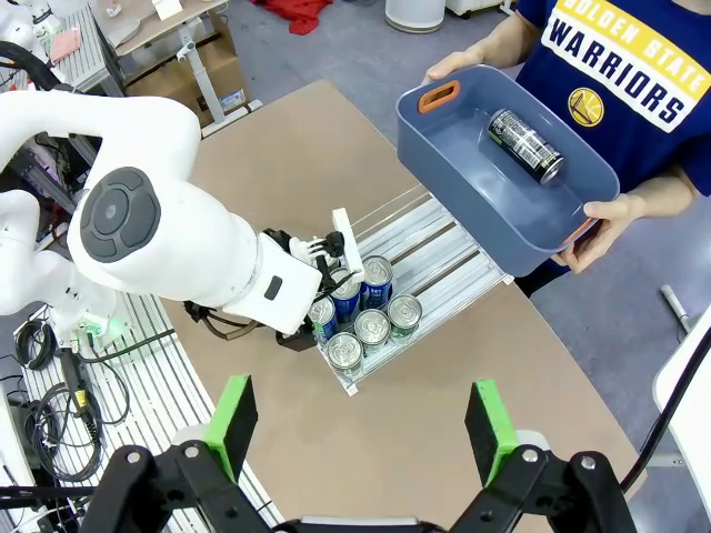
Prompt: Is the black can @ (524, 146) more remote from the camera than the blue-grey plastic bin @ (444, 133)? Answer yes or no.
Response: No

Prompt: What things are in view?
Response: Robot arms, cans, a bin, a metal rack, cables, a table, a person

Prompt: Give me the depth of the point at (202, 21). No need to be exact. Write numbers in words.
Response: One hundred eighty-five centimetres

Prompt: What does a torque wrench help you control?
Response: How tightly a bolt is fastened

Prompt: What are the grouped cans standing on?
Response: They are on a slatted metal rack on a brown tabletop.

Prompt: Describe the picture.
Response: A white robot arm reaches over a group of cans on a table while a person in a blue shirt holds out a bin with a can in it.

